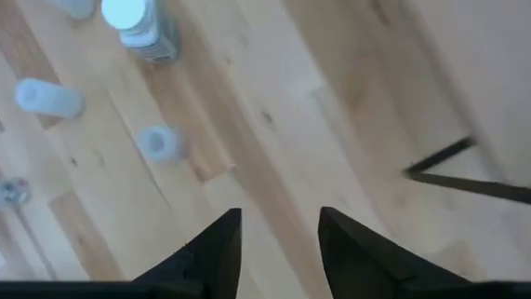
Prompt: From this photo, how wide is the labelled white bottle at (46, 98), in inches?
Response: Something like 1.2 inches.

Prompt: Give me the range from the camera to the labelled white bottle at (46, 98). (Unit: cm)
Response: Maybe 29.1 centimeters.

